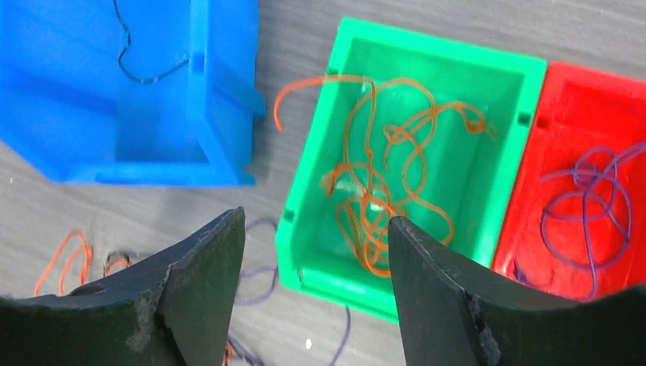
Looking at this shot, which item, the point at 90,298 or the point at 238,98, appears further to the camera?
the point at 238,98

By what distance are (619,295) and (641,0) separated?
0.34 meters

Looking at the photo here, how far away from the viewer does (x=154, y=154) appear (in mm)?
335

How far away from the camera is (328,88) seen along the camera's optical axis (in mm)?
236

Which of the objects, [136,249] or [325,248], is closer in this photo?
[325,248]

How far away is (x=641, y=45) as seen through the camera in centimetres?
27.7

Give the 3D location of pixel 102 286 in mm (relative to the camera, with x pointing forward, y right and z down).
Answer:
(79, -45, 21)

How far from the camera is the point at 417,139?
299mm

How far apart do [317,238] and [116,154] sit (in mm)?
193

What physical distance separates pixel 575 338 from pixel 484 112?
0.884ft

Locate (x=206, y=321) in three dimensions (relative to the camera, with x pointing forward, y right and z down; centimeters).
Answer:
(10.1, -3.0, 3.6)

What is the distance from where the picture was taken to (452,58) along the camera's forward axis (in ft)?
0.73

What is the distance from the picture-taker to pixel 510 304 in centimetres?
6.5

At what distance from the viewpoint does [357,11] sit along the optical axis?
0.31m

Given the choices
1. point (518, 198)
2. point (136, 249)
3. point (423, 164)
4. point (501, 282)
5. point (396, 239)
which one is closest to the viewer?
point (501, 282)

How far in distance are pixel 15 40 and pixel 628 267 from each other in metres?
0.44

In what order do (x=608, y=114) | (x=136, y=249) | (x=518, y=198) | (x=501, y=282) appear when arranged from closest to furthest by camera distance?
(x=501, y=282) < (x=518, y=198) < (x=608, y=114) < (x=136, y=249)

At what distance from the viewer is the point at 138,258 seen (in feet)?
1.10

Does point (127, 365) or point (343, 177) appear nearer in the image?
point (127, 365)

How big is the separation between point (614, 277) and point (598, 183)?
6.7cm

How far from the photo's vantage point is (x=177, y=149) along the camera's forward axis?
331mm

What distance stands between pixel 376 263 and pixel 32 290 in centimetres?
31.3

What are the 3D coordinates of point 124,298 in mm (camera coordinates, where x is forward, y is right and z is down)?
(67, -34, 20)
